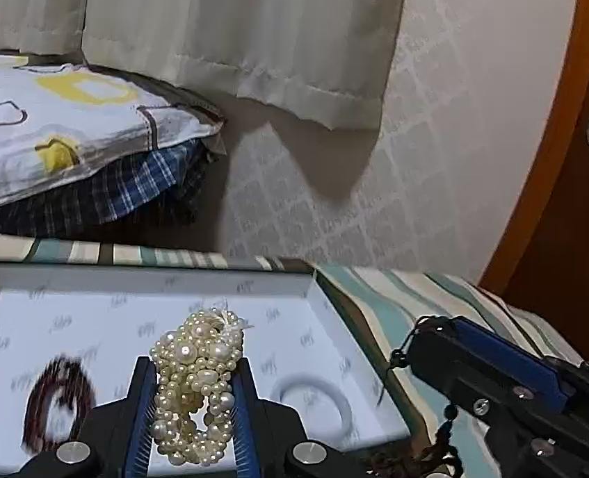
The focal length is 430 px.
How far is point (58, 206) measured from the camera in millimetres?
700

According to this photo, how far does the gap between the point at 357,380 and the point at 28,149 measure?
0.620m

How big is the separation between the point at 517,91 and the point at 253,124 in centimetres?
61.1

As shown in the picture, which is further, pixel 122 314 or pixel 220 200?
pixel 220 200

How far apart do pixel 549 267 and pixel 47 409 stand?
0.925m

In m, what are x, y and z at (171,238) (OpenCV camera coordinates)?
(-0.356, -0.003, 1.208)

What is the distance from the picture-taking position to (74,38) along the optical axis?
1.062 m

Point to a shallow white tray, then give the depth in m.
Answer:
[124, 291], 0.365 m

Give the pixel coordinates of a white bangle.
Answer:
(316, 399)

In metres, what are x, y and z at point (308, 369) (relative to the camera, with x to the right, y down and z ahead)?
(0.015, 0.112, 0.360)

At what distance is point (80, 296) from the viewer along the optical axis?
34.3 cm

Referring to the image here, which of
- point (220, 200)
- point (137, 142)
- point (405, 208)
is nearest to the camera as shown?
point (137, 142)

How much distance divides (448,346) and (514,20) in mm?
844

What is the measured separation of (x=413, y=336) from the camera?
0.144 m

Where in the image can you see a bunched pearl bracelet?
(197, 385)

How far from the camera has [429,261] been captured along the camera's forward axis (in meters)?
0.933

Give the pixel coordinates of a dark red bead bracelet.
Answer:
(58, 406)

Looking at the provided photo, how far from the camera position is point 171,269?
378 mm

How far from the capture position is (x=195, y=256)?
1.649 ft

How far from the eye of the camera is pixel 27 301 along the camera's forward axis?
0.314 m
